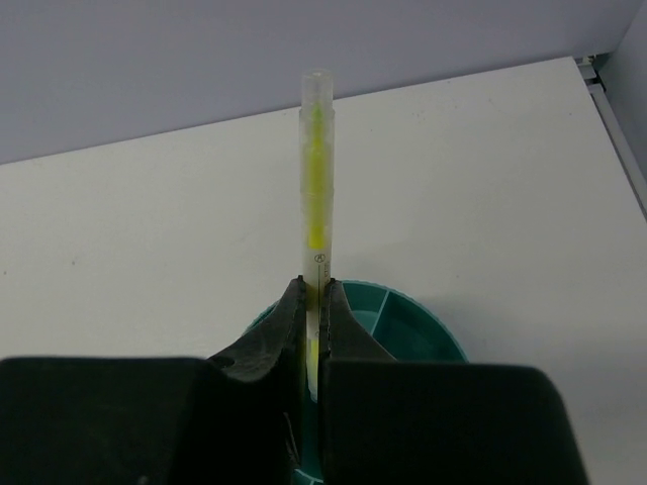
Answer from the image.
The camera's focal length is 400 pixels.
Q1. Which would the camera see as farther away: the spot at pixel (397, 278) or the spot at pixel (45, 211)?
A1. The spot at pixel (45, 211)

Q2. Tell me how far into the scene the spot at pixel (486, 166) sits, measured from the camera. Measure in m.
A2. About 0.359 m

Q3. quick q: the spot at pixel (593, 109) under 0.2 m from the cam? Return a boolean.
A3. False

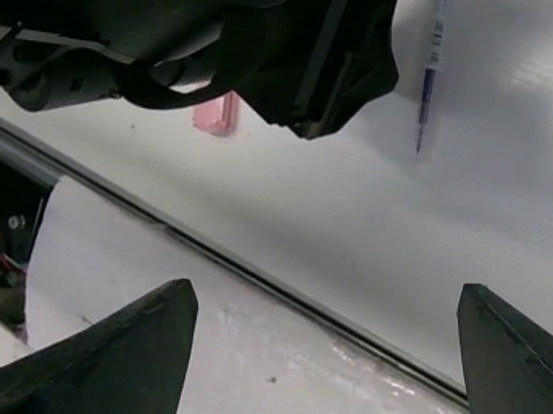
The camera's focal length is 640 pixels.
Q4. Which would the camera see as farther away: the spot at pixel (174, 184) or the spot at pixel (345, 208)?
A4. The spot at pixel (174, 184)

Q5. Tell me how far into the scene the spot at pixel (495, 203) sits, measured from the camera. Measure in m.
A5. About 0.325 m

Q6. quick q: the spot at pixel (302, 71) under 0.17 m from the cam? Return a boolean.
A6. False

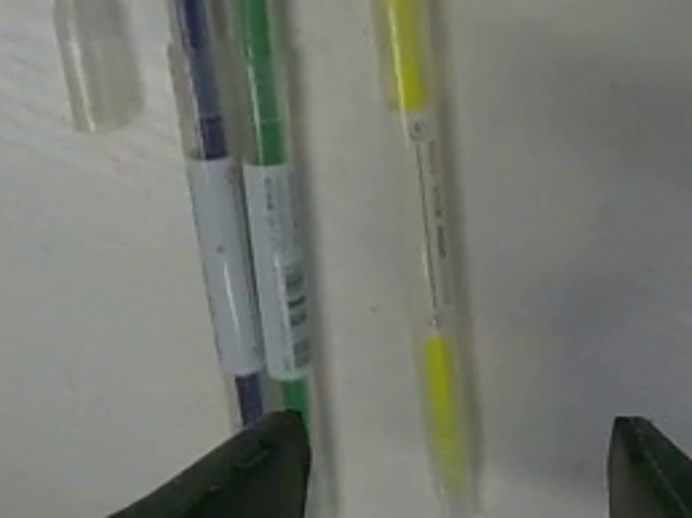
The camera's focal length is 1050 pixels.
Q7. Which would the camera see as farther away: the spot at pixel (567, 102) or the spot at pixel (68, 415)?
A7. The spot at pixel (68, 415)

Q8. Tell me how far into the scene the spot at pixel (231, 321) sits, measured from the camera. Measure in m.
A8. About 0.224 m

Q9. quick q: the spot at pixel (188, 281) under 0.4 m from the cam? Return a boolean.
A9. True

